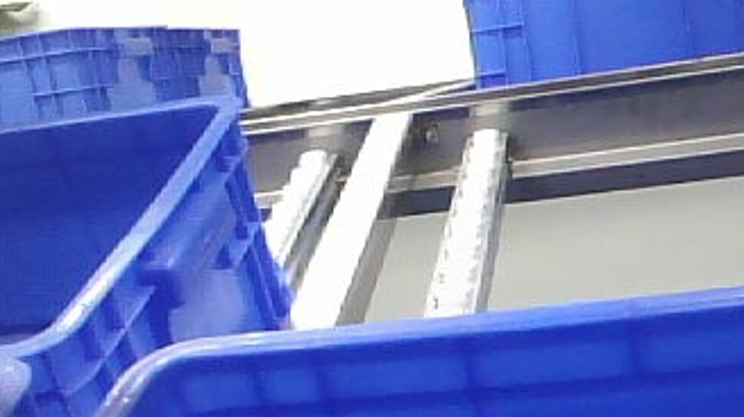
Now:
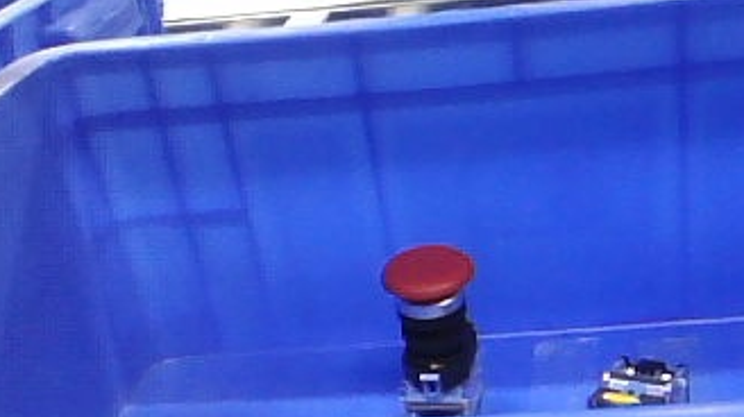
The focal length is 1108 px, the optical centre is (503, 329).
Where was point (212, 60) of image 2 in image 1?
[319, 360]
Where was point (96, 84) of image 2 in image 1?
[204, 385]
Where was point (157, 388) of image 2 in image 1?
out of view
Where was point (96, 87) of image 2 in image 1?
[204, 387]
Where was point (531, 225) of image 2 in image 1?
out of view
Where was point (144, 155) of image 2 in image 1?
out of view
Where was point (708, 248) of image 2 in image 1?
out of view
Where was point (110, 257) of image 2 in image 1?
out of view
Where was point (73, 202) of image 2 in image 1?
out of view
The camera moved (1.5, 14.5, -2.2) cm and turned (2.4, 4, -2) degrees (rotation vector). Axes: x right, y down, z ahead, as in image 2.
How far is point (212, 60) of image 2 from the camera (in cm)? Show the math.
In image 1: (319, 360)
Lens distortion: small
Corrected for the turn = (319, 360) rotated by (-2.4, -4, 2) degrees = (236, 399)
Disparity in y = 399 - 60 = 339 px
Pixels from centre = 399 - 329 = 70 px
Depth = (focal length * move down - pixels from centre * move ahead) / disparity = (1108 * 14.5 - 70 * (-2.2)) / 339 = (16066 - (-154)) / 339 = 16220 / 339 = 47.8 cm
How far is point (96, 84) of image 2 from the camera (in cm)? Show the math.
In image 1: (204, 385)
Lens distortion: small
Corrected for the turn = (204, 385) rotated by (-2.4, -4, 2) degrees = (116, 421)
Disparity in y = 421 - 84 = 337 px
Pixels from centre = 421 - 329 = 92 px
Depth = (focal length * move down - pixels from centre * move ahead) / disparity = (1108 * 14.5 - 92 * (-2.2)) / 337 = (16066 - (-202.4)) / 337 = 16268.4 / 337 = 48.3 cm
